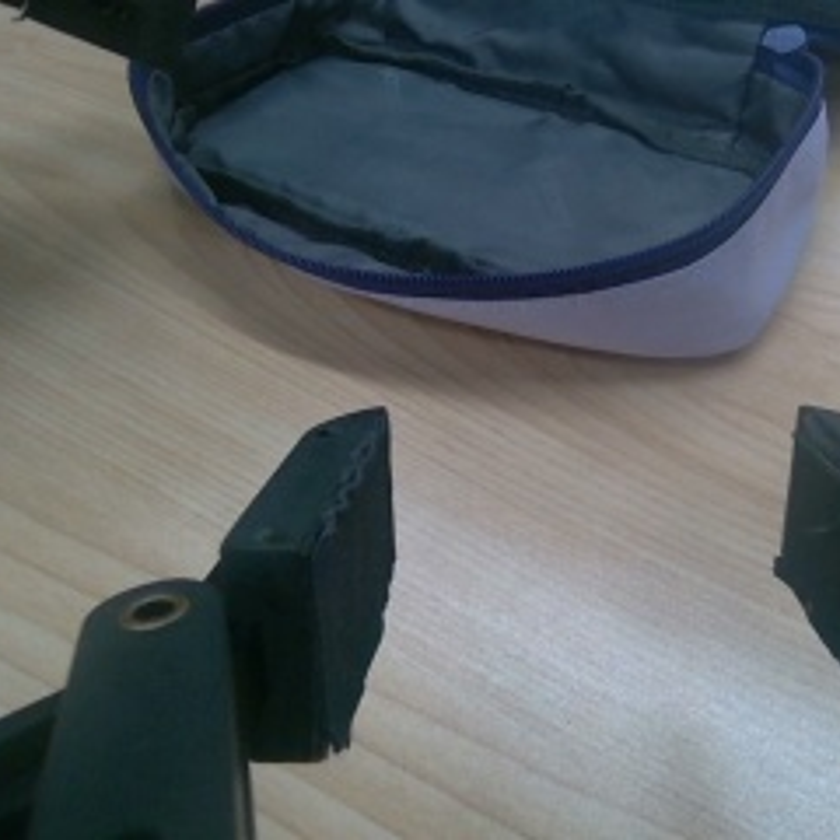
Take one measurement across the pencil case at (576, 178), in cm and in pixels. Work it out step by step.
Physical span ≈ 18.3 cm
Edges: (176, 178), (820, 178)
Apparent span = 820 − 176 = 644 px
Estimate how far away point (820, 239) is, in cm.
23.4
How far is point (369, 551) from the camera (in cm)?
8.8
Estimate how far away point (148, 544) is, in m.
0.187
